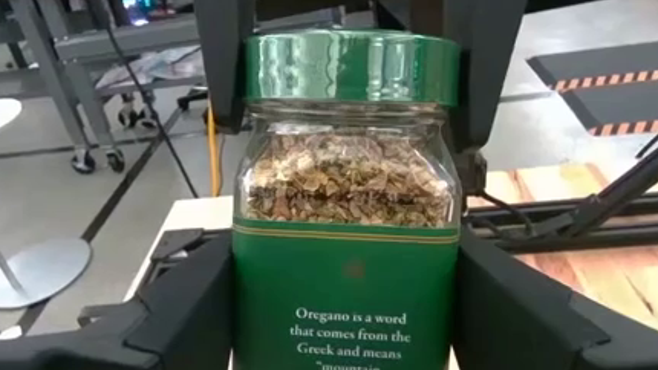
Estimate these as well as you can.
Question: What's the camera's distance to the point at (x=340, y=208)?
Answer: roughly 3.4 inches

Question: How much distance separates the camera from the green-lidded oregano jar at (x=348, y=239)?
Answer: roughly 3.4 inches

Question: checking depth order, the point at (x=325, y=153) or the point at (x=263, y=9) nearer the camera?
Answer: the point at (x=325, y=153)

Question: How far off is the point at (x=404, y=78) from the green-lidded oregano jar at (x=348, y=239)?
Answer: roughly 1.2 inches

